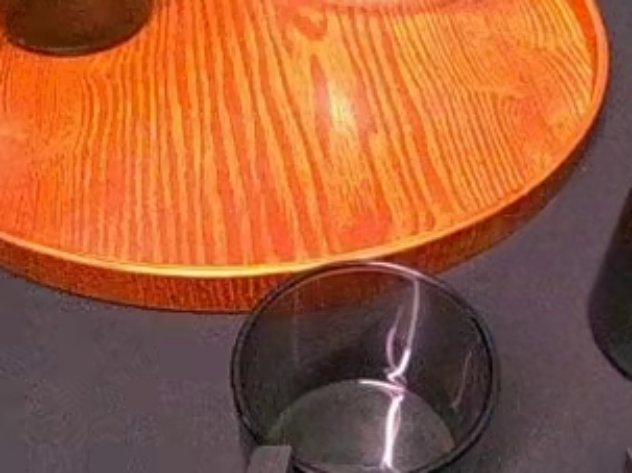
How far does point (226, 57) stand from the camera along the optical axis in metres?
0.381

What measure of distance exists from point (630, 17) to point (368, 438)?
0.915 feet

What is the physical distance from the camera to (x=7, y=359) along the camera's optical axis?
0.899 ft

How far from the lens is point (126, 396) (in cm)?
26.3

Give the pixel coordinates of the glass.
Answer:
(366, 411)

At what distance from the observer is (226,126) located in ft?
1.138

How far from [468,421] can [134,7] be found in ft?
0.836

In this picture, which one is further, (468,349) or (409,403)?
(409,403)

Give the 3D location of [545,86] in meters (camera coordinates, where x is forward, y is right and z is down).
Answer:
(0.362, 0.104, -0.068)

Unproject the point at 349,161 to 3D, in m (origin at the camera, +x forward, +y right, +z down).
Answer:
(0.332, 0.014, -0.030)

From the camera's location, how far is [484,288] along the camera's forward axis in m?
0.288

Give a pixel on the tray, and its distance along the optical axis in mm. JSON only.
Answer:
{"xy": [215, 153], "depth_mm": 336}

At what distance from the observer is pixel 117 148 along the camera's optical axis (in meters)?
0.338

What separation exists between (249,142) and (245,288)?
0.276 ft

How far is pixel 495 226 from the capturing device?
0.965 feet

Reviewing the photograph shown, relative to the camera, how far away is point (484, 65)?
14.69 inches

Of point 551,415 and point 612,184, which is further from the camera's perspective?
point 612,184

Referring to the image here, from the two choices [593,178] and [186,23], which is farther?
[186,23]

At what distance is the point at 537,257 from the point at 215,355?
0.394 ft
